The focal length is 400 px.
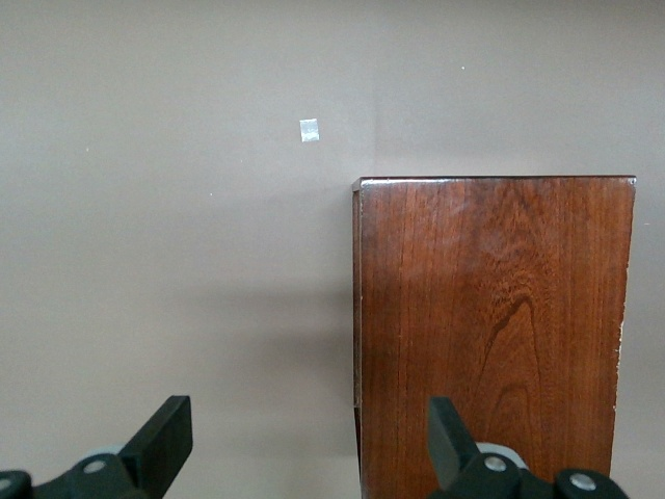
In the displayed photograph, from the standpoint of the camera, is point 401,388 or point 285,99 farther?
point 285,99

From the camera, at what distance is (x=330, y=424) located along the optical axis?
621 mm

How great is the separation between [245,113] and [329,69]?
0.130 m

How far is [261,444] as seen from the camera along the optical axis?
0.625 m

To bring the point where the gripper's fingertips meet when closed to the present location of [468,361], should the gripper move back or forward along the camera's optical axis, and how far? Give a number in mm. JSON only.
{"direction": "forward", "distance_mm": 225}

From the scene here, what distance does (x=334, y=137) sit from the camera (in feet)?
1.832

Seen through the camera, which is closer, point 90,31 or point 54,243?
point 90,31

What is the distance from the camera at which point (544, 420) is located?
0.400 metres

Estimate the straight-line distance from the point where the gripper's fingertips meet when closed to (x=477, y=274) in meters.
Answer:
0.261

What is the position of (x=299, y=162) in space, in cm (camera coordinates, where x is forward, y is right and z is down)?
(56.3, -5.0, -12.8)

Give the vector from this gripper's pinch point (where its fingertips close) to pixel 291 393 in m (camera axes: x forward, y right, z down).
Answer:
(0.449, -0.057, 0.150)

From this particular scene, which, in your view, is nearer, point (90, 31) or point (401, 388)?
point (401, 388)

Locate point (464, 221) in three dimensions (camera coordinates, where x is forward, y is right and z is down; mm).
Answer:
(371, 119, -30)

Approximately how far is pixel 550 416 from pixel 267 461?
1.404 ft

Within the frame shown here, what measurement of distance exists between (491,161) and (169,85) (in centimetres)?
45.8

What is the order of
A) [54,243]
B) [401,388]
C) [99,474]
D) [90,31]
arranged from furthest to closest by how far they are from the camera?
[54,243] > [90,31] > [401,388] > [99,474]

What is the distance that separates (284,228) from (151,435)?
0.464m

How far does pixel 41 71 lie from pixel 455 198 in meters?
0.573

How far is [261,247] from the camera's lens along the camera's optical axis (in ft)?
1.901

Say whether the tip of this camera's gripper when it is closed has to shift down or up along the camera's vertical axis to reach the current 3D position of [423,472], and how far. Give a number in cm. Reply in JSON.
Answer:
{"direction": "down", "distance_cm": 15.9}

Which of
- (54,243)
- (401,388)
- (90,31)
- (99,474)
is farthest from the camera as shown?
(54,243)

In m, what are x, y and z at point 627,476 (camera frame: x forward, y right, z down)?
(0.641, 0.467, 0.357)

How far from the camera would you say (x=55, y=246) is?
0.578 metres

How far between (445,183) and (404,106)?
234 millimetres

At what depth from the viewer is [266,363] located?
605 mm

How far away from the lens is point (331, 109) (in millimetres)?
553

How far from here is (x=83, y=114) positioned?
551 millimetres
